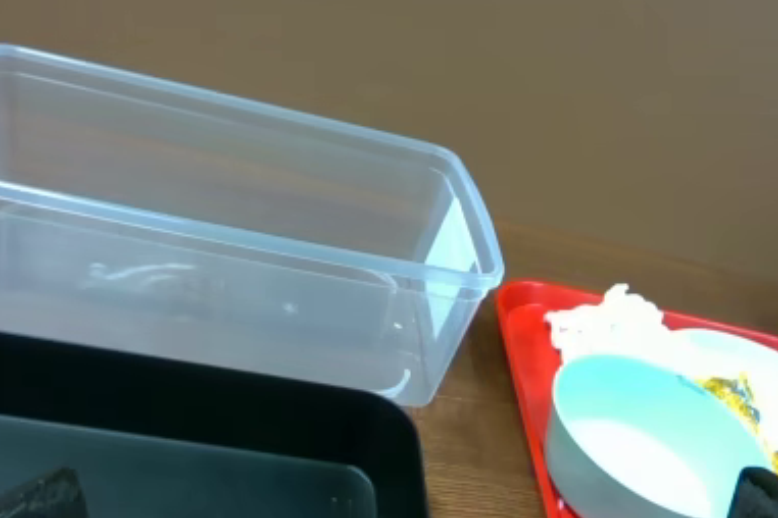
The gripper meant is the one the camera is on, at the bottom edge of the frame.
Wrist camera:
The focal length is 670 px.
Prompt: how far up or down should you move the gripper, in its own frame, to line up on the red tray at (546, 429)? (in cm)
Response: 16.0 down

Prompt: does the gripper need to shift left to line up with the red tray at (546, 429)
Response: No.

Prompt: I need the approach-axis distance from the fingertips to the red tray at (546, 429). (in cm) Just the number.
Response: 20.7

